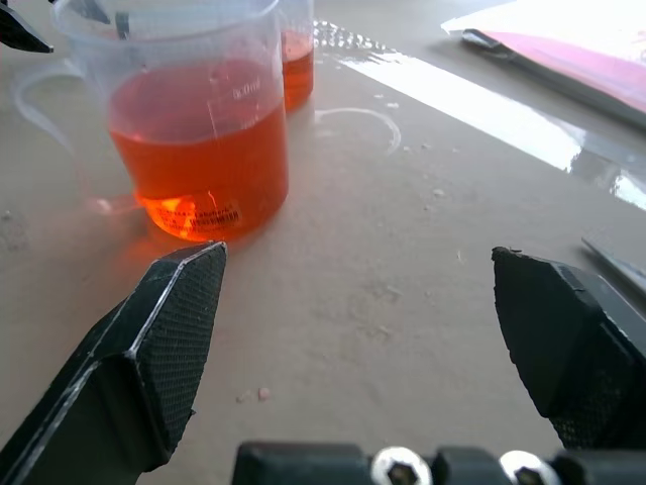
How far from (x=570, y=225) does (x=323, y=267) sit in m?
0.142

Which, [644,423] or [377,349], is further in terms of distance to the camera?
[377,349]

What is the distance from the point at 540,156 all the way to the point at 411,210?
0.368 ft

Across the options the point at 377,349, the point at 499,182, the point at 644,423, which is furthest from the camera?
the point at 499,182

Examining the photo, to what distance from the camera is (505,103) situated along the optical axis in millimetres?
322

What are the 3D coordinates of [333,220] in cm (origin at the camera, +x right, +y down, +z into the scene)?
(1.0, -1.3, 23.1)

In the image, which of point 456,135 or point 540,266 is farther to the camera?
point 456,135

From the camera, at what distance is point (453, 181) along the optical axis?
0.252 metres

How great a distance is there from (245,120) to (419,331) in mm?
123

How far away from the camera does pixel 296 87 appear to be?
11.57 inches

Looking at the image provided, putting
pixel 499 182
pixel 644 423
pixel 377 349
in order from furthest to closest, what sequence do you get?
1. pixel 499 182
2. pixel 377 349
3. pixel 644 423

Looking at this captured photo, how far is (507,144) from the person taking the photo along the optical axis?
282 millimetres

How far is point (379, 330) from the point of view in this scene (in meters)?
0.181

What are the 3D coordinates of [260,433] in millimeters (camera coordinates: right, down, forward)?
(-21, 73, 153)

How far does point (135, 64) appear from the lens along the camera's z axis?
0.149 metres

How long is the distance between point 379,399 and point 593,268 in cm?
13.2

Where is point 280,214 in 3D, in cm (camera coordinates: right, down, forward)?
(-2.1, -1.7, 23.5)

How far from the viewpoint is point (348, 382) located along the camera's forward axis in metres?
0.165

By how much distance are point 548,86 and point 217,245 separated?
1.161 ft

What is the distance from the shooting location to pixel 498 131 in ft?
0.961

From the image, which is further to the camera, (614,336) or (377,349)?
(377,349)

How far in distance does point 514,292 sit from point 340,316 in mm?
105

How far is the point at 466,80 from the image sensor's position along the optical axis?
34.8 centimetres
